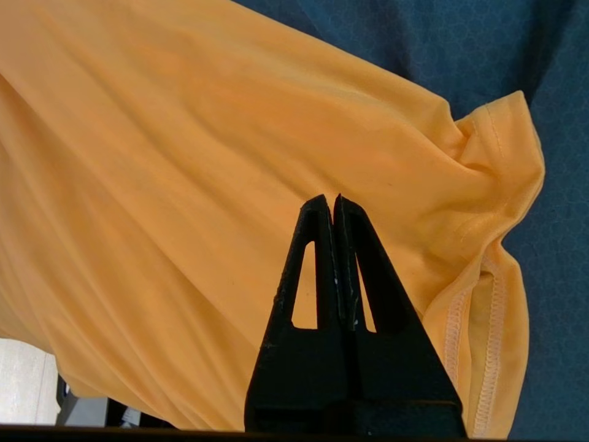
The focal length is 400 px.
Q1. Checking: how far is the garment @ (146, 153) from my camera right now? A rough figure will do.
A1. ~25 centimeters.

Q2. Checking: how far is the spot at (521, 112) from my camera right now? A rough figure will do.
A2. ~18 centimeters.

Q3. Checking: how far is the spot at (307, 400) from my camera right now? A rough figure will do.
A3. ~7 centimeters.

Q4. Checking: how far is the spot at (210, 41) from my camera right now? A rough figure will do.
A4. ~23 centimeters.

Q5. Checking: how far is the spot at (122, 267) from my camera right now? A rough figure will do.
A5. ~28 centimeters.

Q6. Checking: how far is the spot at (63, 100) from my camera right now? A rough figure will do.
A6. ~26 centimeters.

